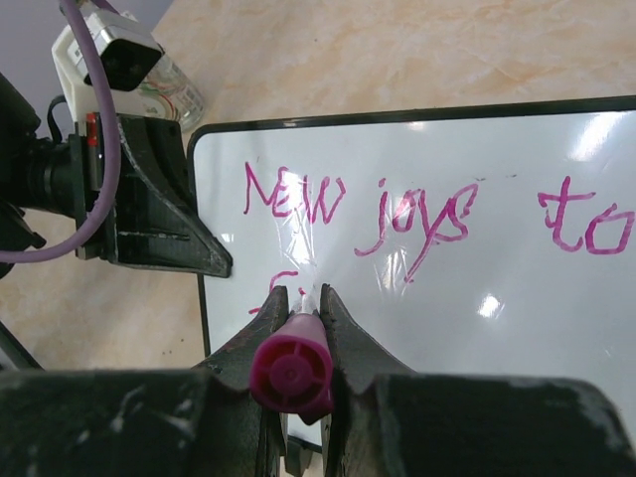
Input: What's the distance from my viewpoint to pixel [514, 91], in millimetres? Reply in plain English.
Output: 332 millimeters from the camera.
Input: How far does the camera sit from pixel [609, 127], in millimetres? Reply in plain English.
Output: Estimated at 152 millimeters.
Input: how far apart pixel [172, 73] and pixel [609, 127]
I need it in millimetres. Reply in plain English.
Output: Looks like 425 millimeters.
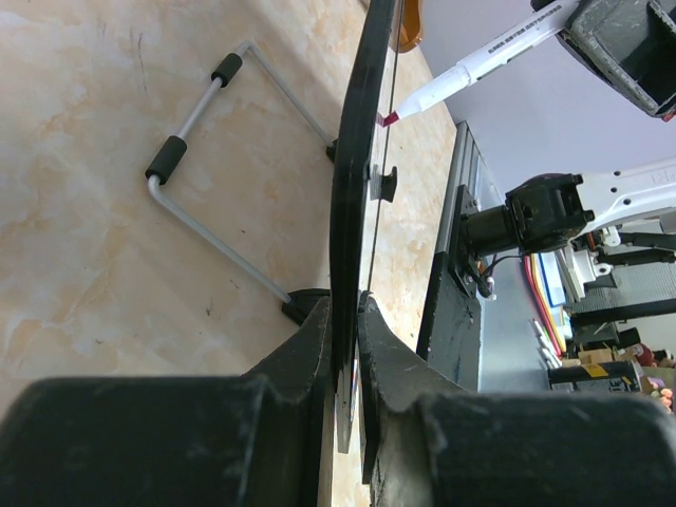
Input: What's the distance from my viewpoint to pixel [87, 98], in millimetres? Reply in plain English.
Output: 183 millimeters from the camera.
Input: How far does the camera sit from pixel [417, 224], in millimetres? Reply in plain English.
Output: Estimated at 468 millimeters.
Input: how far apart pixel [87, 98] and pixel [547, 44]
I need it in millimetres. Reply in plain English.
Output: Looks like 715 millimeters.
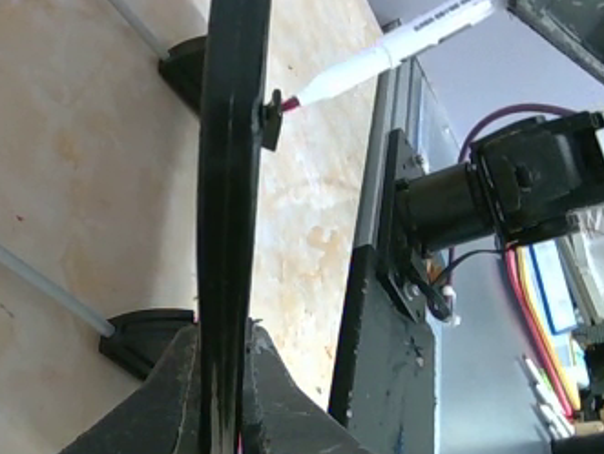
Input: What's the distance from my viewpoint to pixel [586, 281], in millimetres? Reply in plain English.
Output: 1438 millimeters from the camera.
Input: How far does the camera sit from pixel [236, 154], in millimetres? Reply in plain English.
Output: Estimated at 67 millimeters.
Input: how far apart pixel [550, 396] and pixel [531, 101]
I need it in millimetres. Reply in plain English.
Output: Looks like 376 millimeters.
